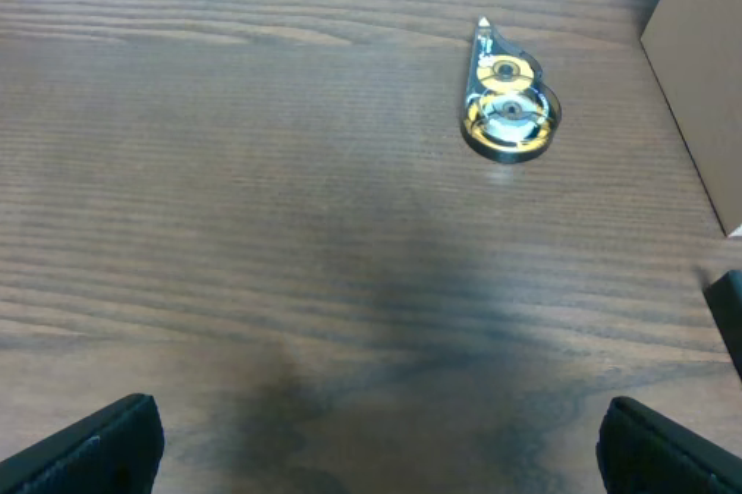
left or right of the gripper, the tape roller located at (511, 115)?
right
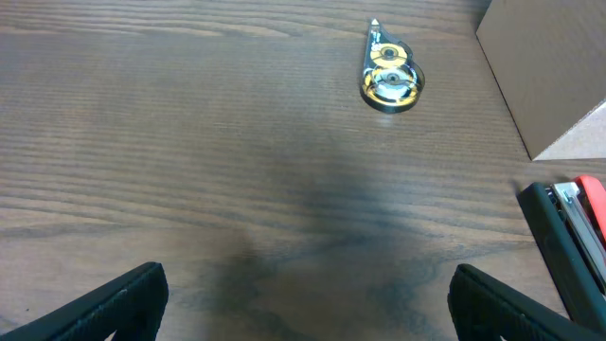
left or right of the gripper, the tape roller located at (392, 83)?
right
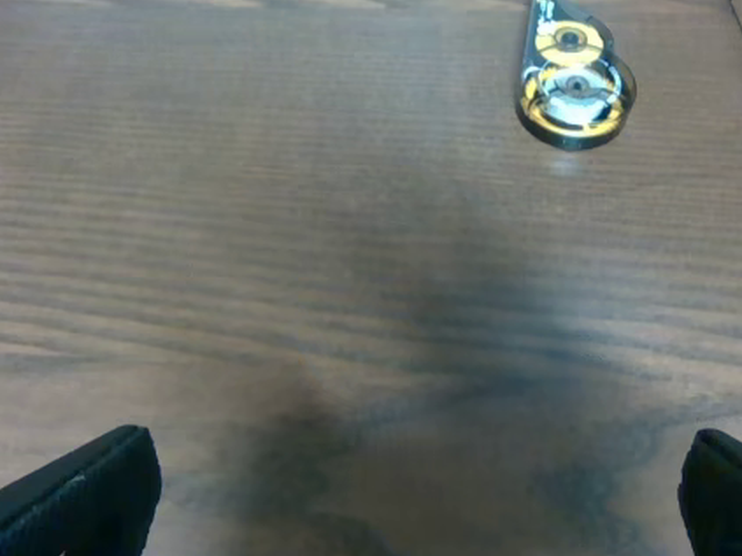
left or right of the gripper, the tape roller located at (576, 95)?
right
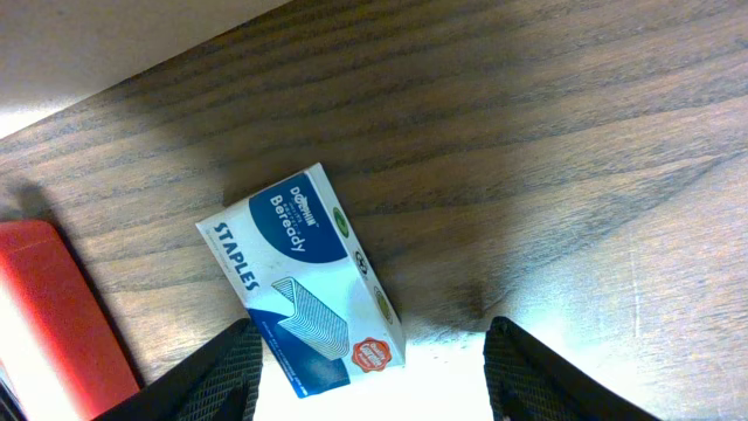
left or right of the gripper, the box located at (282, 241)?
left
